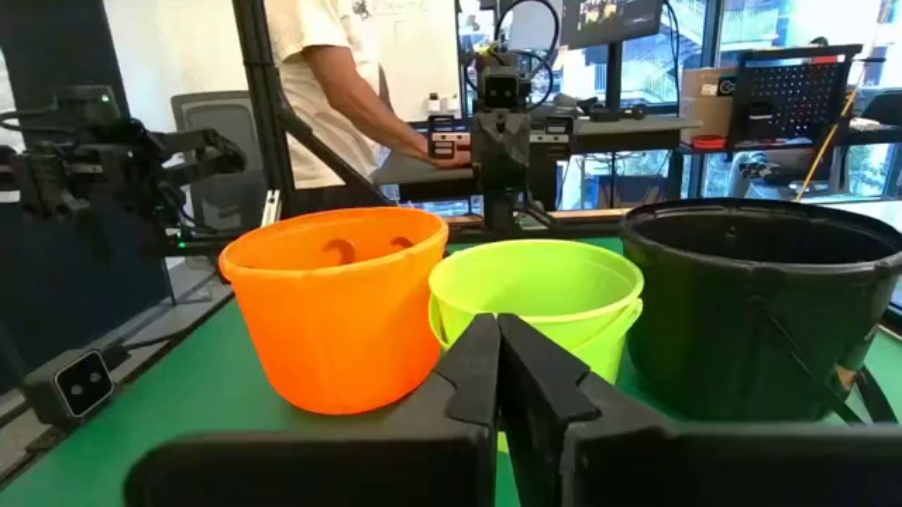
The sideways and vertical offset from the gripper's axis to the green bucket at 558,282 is 7.3 cm to the right and 10.1 cm down.
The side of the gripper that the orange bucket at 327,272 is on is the left.
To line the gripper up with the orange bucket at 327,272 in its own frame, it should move 9.4 cm to the left and 5.8 cm down.
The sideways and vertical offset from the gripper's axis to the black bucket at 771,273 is 16.3 cm to the right and 4.3 cm down.
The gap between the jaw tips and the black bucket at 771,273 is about 21.7 cm.
